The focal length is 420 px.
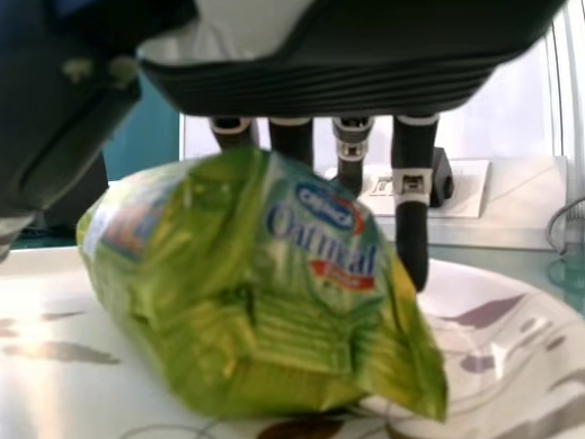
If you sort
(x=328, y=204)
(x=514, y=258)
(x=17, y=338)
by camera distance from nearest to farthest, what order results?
(x=328, y=204), (x=17, y=338), (x=514, y=258)

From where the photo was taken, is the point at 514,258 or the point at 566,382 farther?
the point at 514,258

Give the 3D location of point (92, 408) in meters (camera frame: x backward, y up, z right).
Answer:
(-0.079, -0.039, -0.042)

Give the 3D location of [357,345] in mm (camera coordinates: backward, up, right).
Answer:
(-75, -23, 12)

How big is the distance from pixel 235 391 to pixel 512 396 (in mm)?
52

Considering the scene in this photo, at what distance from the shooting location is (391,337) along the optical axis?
0.077m

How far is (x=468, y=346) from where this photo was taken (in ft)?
0.373

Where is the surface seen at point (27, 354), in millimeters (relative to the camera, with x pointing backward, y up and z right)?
(-105, -38, -76)

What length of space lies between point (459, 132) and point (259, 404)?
20.47 inches

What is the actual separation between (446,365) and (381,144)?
509 mm

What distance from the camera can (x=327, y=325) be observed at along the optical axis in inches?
2.89

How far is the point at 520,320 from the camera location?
108 millimetres

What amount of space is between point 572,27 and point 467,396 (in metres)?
0.527

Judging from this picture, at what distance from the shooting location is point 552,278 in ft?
0.808

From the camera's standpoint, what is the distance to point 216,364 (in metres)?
0.065

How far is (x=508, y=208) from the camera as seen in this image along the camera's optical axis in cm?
40.5

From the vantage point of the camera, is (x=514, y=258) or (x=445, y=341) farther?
(x=514, y=258)

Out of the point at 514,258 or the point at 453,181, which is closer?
the point at 514,258

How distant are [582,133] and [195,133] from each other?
2.162 feet

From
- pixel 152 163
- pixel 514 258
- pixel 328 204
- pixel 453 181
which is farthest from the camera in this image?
pixel 152 163

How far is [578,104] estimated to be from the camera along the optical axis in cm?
42.2

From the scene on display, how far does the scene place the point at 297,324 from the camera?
7.1cm

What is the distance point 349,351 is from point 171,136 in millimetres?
866
